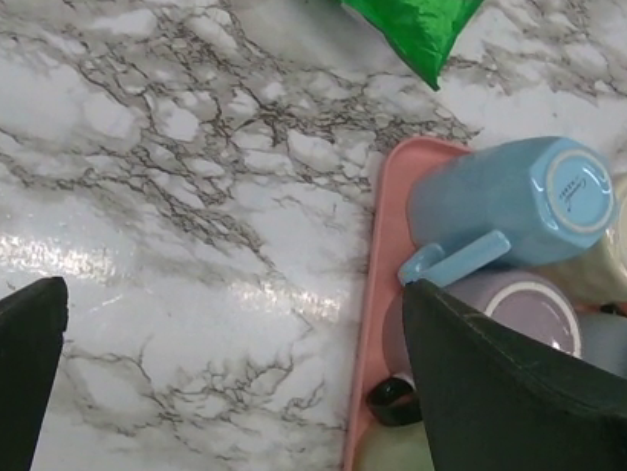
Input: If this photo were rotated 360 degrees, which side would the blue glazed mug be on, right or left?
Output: right
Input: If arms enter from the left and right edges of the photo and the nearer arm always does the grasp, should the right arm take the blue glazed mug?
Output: yes
